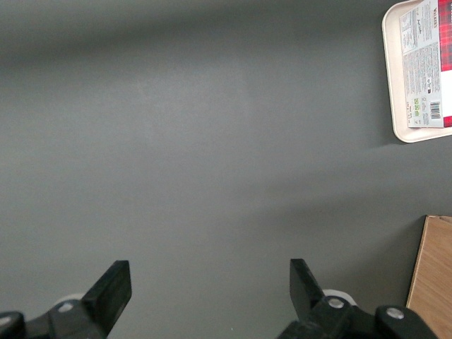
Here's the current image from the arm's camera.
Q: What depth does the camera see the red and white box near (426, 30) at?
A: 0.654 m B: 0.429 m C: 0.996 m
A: B
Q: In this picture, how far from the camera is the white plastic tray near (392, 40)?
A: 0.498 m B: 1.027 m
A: A
